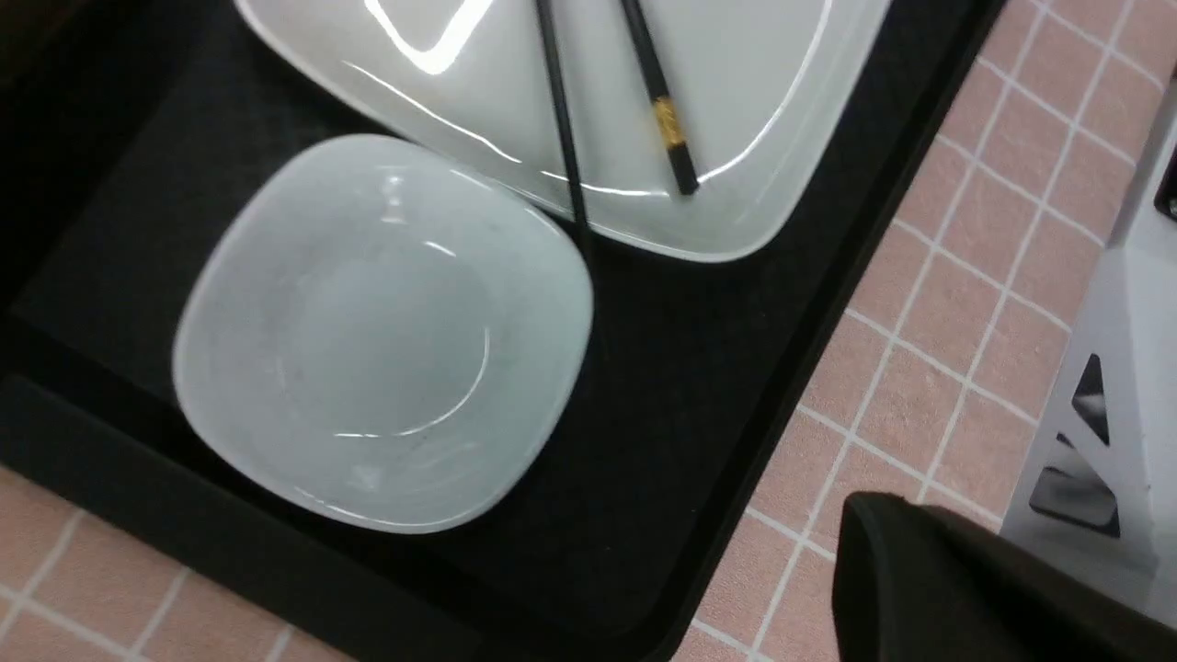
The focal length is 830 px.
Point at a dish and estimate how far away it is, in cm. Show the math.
Position in the image: (382, 336)
Opposite edges: (217, 248), (552, 429)
Span in the image = √((552 − 217)² + (429 − 248)²) = 381 px
Real span ≈ 12.8 cm
Depth = focal length × real span ÷ span in the image = 830 × 12.8 ÷ 381 = 27.9 cm
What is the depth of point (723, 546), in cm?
32.3
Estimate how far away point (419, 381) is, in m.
0.31
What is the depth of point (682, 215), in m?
0.34
